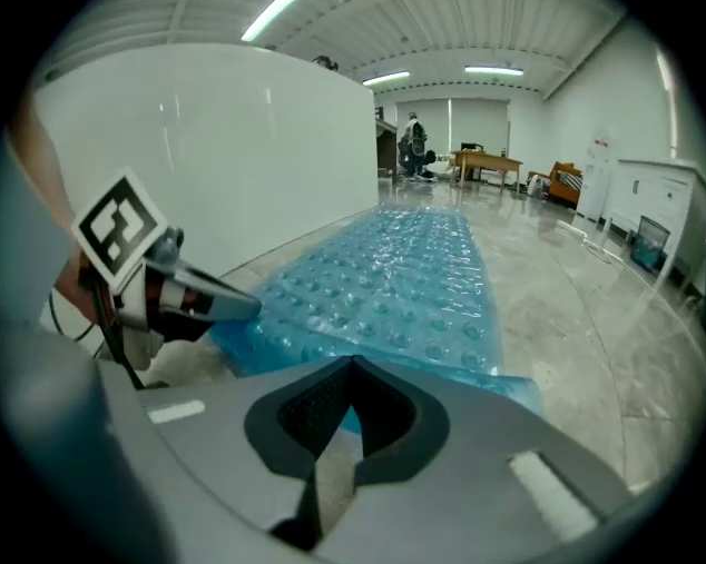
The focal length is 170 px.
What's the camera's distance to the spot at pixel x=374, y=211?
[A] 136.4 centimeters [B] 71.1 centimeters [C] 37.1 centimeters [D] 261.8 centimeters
B
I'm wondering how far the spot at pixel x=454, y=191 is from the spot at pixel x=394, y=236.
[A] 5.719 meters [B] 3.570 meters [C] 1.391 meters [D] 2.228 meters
C
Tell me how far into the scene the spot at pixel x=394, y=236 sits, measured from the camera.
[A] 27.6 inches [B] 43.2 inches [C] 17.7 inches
C
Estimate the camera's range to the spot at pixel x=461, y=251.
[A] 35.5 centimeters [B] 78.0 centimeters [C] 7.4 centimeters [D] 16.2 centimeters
A
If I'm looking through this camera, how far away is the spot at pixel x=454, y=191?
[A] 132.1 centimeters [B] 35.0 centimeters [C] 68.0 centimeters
A
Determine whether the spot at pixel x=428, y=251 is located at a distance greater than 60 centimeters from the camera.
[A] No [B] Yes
A
